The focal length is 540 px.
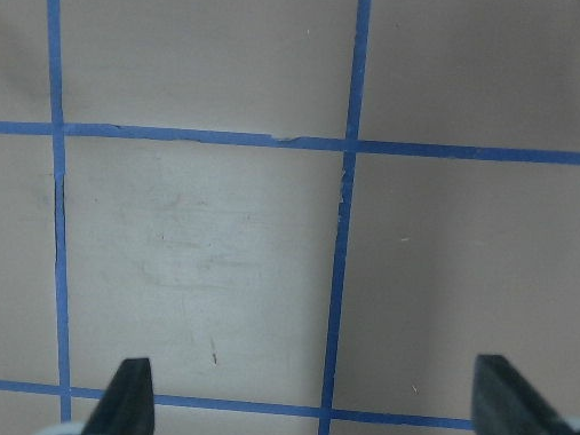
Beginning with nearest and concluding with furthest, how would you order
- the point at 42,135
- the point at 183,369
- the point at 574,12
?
the point at 574,12 < the point at 42,135 < the point at 183,369

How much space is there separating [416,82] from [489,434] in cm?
33.3

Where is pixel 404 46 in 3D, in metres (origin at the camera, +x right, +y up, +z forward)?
(0.087, 0.130, 0.417)

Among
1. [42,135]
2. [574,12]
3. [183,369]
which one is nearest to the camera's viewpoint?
[574,12]

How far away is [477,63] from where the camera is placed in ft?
1.372

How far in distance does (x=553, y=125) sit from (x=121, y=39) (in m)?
0.343

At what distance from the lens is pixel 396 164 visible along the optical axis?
43.4cm

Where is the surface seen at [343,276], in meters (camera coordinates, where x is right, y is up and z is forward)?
(0.045, -0.050, 0.452)

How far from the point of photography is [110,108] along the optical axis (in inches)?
17.01

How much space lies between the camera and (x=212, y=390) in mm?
476

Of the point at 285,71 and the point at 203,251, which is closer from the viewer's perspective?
the point at 285,71

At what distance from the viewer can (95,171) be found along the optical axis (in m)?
0.442

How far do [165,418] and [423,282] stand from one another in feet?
0.864

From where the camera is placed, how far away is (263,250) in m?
0.450

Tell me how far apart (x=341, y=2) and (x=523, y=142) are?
0.178 m

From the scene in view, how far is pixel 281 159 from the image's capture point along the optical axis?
1.430ft

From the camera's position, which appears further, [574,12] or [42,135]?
[42,135]

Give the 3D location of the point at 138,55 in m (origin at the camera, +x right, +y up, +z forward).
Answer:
(-0.119, 0.128, 0.424)

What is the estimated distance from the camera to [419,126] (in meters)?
0.428

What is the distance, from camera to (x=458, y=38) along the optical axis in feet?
1.362

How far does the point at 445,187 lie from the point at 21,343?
395 millimetres

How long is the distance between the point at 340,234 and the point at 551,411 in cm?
33.3

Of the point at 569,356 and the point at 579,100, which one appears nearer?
the point at 579,100
